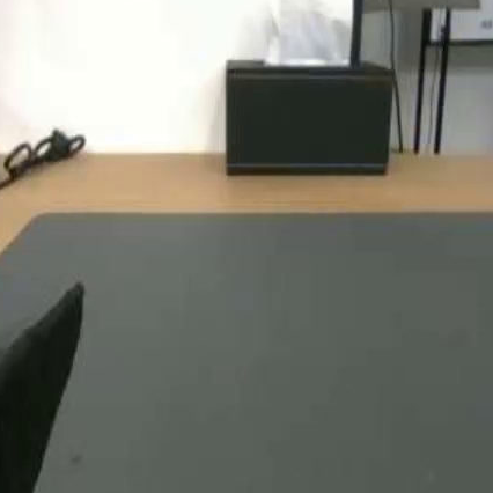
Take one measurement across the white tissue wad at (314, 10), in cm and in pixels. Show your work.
Real span ≈ 10.2 cm
Edge pixels: (269, 10), (352, 10)
Span in pixels = 352 - 269 = 83 px
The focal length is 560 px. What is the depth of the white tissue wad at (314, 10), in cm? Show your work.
Distance from the camera = focal length · real span / span in pixels = 560 · 10.2 / 83 = 68.8 cm
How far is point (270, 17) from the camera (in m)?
0.701
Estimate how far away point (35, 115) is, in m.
0.801
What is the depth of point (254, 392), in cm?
29.6
